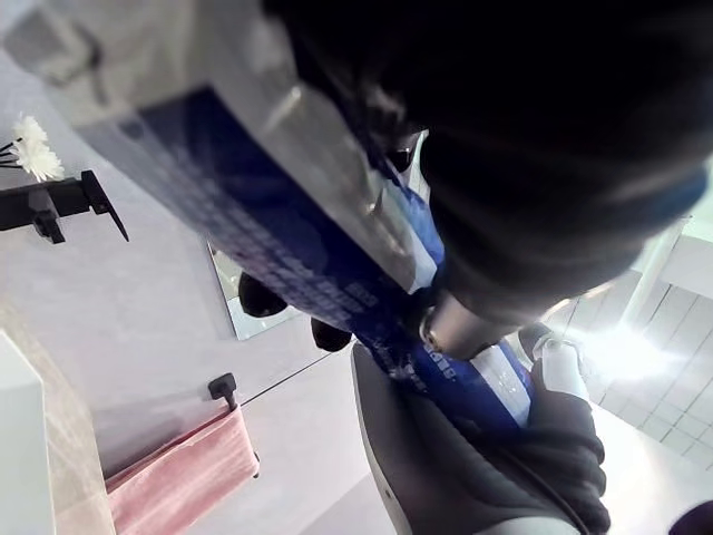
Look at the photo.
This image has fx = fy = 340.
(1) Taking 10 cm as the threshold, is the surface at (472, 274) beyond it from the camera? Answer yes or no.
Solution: No
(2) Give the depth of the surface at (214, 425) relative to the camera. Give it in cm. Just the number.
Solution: 78.9
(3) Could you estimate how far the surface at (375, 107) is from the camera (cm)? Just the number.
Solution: 5.8
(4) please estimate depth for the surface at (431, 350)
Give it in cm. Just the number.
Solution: 11.1
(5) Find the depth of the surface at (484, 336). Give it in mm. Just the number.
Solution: 98
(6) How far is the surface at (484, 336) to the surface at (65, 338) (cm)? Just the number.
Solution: 70.1
